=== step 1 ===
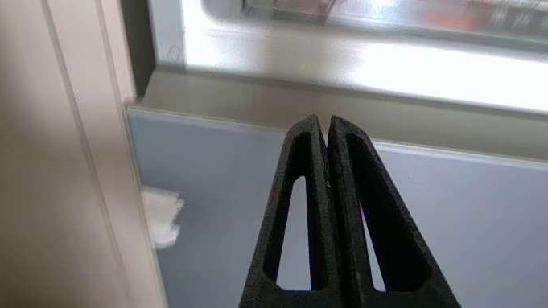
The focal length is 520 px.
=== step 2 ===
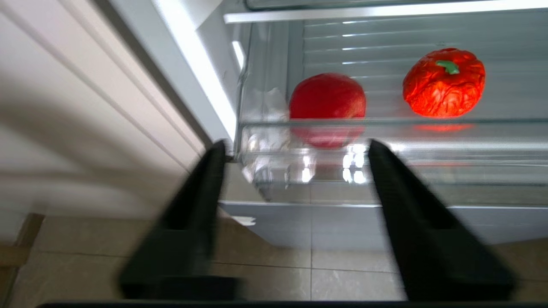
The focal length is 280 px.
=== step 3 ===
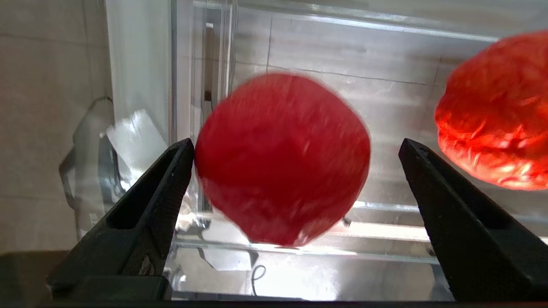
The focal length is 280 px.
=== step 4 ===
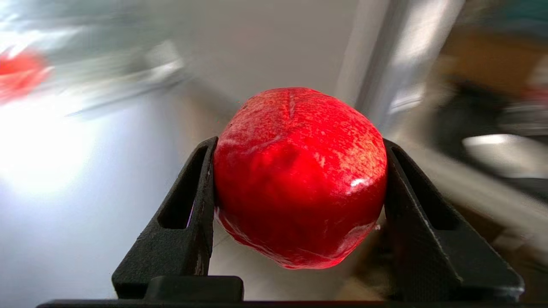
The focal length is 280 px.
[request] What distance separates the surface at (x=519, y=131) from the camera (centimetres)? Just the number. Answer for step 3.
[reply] 11.2
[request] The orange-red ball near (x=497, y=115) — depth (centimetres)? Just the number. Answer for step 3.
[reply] 11.7
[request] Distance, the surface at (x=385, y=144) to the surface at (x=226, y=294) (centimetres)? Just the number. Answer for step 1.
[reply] 32.1
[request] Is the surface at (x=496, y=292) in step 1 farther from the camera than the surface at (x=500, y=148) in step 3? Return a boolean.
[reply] true
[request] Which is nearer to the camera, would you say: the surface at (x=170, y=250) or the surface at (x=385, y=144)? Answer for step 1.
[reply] surface at (x=385, y=144)
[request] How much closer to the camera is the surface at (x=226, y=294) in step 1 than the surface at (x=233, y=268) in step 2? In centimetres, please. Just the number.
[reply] 34.5
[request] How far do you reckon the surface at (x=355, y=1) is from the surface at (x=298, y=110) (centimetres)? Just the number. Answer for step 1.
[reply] 10.7
